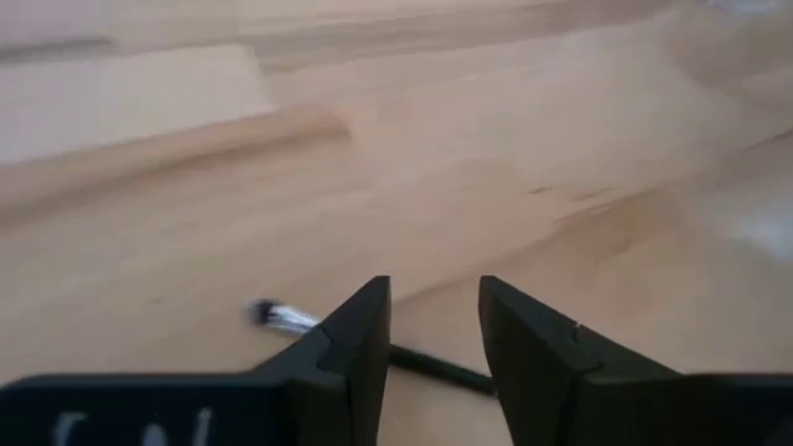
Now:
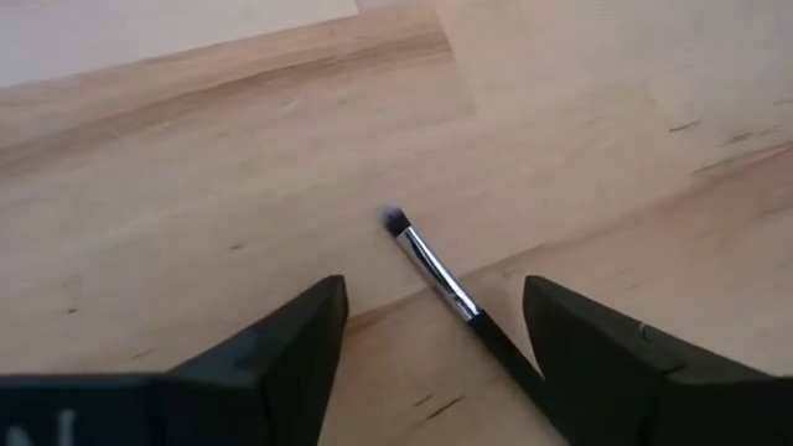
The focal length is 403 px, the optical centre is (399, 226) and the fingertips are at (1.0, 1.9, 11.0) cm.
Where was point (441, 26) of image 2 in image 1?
[343, 119]
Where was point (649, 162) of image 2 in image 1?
[515, 216]
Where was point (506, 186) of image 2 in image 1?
[398, 239]
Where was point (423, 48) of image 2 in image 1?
[329, 135]
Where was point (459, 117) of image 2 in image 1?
[358, 186]
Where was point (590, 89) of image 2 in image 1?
[463, 163]
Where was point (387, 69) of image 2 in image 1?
[299, 152]
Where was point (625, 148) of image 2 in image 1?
[494, 205]
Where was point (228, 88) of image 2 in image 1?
[167, 168]
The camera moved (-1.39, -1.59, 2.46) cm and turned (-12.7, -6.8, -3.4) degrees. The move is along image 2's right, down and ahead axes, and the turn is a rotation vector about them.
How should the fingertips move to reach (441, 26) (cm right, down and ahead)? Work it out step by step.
In image 1: (343, 119)
Lens distortion: small
Without the rotation = (343, 119) rotated by (12.7, 6.8, 3.4) degrees = (398, 15)
Disparity in x = 398 − 441 = -43 px
Pixels from centre = 398 − 399 = -1 px
Depth = (focal length × move right − pixels from centre × move ahead) / disparity = (403 × (-1.39) − (-1) × 2.46) / (-43) = (-560.17 − (-2.46)) / (-43) = -557.71 / (-43) = 13.0 cm
Right of the camera = (x − centre x) × depth / focal length = (441 − 399) × 13.0 / 403 = 1.4 cm
Down from the camera = (y − centre y) × depth / focal length = (26 − 226) × 13.0 / 403 = -6.5 cm
Offset = (right, down, depth) − fingertips = (1.4, -6.5, 13.0) − (1.0, 1.9, 11.0) = (0.4, -8.4, 2.0) cm
Between the fingers? no
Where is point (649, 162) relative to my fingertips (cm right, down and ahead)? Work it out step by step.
In image 1: (515, 216)
Lens distortion: small
Without the rotation = (515, 216) rotated by (12.7, 6.8, 3.4) degrees = (577, 131)
Disparity in x = 577 − 649 = -72 px
Pixels from centre = 577 − 399 = 178 px
Depth = (focal length × move right − pixels from centre × move ahead) / disparity = (403 × (-1.39) − 178 × 2.46) / (-72) = (-560.17 − 437.88) / (-72) = -998.05 / (-72) = 13.9 cm
Right of the camera = (x − centre x) × depth / focal length = (649 − 399) × 13.9 / 403 = 8.6 cm
Down from the camera = (y − centre y) × depth / focal length = (162 − 226) × 13.9 / 403 = -2.2 cm
Offset = (right, down, depth) − fingertips = (8.6, -2.2, 13.9) − (1.0, 1.9, 11.0) = (7.6, -4.1, 2.9) cm
Between the fingers? no
